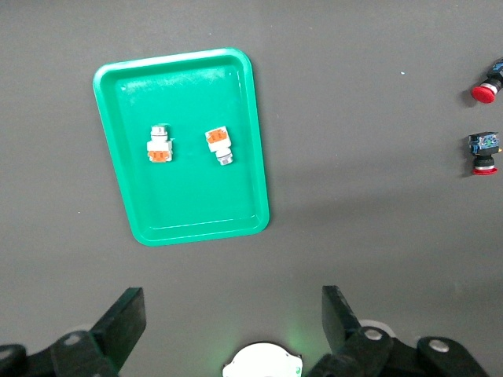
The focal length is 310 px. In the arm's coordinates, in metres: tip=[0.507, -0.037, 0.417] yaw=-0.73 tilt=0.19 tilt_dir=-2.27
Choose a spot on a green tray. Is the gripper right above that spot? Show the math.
Green tray: pixel (187, 199)
Where the gripper would land: (246, 163)
Offset right in the picture ≈ -0.117 m
Offset up in the picture ≈ -0.069 m
Picture right, in the arm's axes = (cos(yaw), sin(yaw)) = (cos(-0.73), sin(-0.73)) = (0.745, -0.667)
Picture up, in the arm's axes = (-sin(yaw), cos(yaw)) = (0.667, 0.745)
Move = offset right * picture right + offset up * picture up = -0.117 * (0.745, -0.667) + (-0.069) * (0.667, 0.745) = (-0.133, 0.027) m
New position = tip + move = (0.507, -0.037) + (-0.133, 0.027) = (0.374, -0.010) m
Length of the move = sqrt((-0.133)^2 + 0.027^2) = 0.136 m
Lined up (within 0.02 m)? 0.136 >= 0.02, so no
